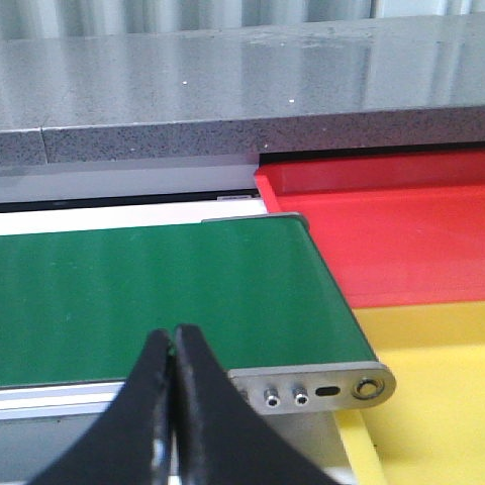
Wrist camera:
1. Along the approach axis only, how far from the fingertips to the red tray seen at 403,224?
357 mm
2. Along the direction of approach, how far does the yellow tray seen at 432,434 lie ahead of the tips?
126 mm
3. How far sideways must you move the gripper to be aligned with the red tray seen at 403,224?
right 218 mm
4. The yellow tray seen at 432,434 is on the left or the right of the end effector?
right
